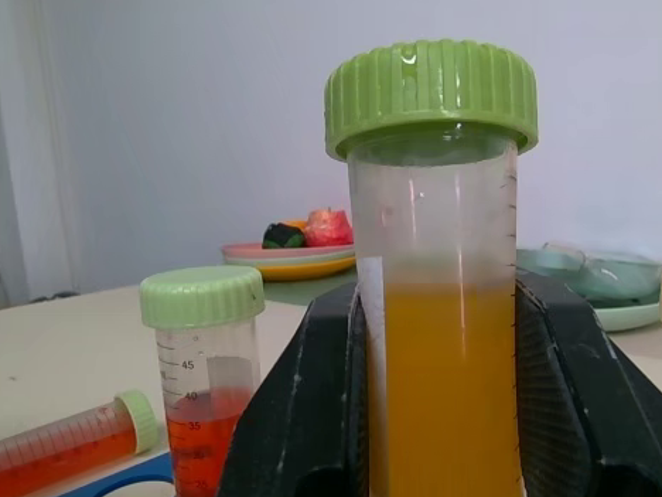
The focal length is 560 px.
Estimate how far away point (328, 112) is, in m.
0.082
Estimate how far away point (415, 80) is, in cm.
7.2
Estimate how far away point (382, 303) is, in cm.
7.9
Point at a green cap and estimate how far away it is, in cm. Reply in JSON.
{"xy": [422, 82], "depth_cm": 7.2}
